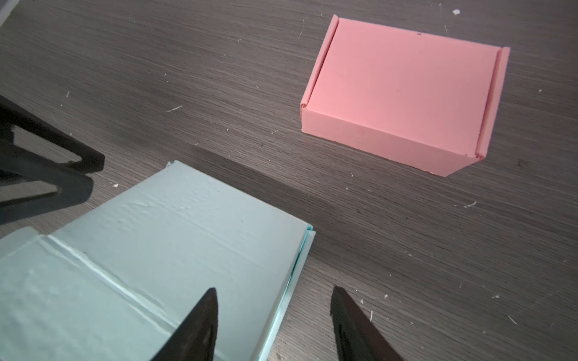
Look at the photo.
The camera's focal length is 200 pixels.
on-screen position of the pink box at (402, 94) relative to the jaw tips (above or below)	Above
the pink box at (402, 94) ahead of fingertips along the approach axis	131 millimeters
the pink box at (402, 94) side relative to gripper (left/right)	Right
